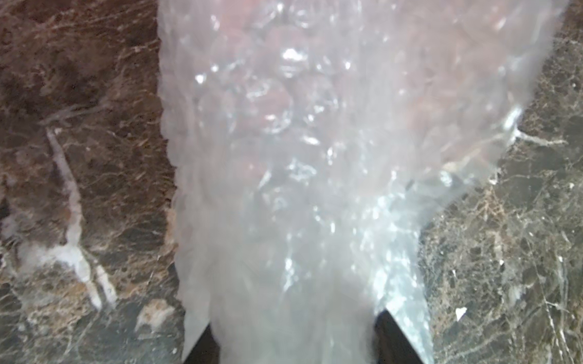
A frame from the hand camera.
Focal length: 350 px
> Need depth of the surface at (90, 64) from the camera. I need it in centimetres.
About 13.6 cm
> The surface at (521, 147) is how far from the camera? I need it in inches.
About 8.1 in
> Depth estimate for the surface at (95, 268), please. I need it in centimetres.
About 14.5 cm
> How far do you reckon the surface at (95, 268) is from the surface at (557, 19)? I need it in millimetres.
About 286 mm
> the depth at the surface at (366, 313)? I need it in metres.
About 0.100 m
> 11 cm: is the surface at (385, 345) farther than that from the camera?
No
